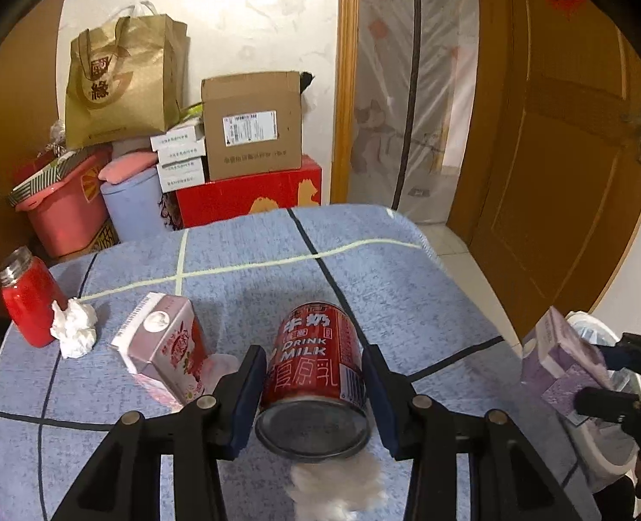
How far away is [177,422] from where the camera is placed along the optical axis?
0.062m

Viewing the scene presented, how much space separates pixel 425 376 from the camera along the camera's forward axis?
0.181m

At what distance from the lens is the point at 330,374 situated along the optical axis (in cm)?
10.6

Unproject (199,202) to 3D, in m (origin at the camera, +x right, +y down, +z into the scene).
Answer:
(-0.316, -0.157, 0.634)

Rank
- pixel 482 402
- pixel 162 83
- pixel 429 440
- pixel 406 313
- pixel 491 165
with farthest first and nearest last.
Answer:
1. pixel 491 165
2. pixel 162 83
3. pixel 406 313
4. pixel 482 402
5. pixel 429 440

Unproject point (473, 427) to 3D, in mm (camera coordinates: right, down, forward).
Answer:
(51, 53, 63)

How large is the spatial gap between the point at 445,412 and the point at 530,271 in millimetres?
1072

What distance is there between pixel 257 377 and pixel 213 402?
0.028 meters

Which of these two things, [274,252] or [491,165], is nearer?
[274,252]

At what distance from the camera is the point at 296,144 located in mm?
644

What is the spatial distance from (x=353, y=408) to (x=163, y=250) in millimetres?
312

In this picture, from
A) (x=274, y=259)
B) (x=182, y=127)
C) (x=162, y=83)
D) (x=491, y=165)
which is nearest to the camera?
(x=274, y=259)

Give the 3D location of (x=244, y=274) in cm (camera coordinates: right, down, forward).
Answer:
(-8.1, 1.4, 27.3)

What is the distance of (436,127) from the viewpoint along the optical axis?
3.704ft

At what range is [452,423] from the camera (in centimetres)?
6.2

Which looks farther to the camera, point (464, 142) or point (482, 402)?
point (464, 142)

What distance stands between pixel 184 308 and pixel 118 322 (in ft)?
0.473

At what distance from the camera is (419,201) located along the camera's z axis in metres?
1.392

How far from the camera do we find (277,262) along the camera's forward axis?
29.1 cm

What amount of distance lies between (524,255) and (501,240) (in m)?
0.172

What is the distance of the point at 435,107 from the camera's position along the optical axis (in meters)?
1.063

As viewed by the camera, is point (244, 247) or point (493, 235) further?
point (493, 235)

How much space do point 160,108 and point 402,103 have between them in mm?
1013
